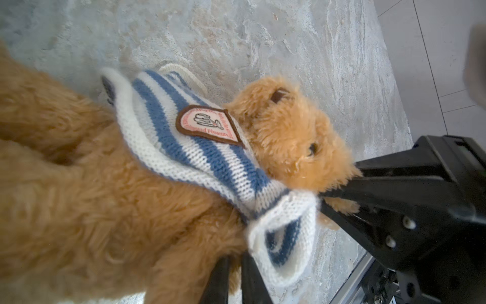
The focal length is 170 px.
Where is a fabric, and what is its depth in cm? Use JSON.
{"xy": [198, 160], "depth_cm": 8.4}
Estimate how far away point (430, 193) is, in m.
0.091
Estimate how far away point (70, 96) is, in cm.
11.0
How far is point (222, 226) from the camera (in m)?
0.086
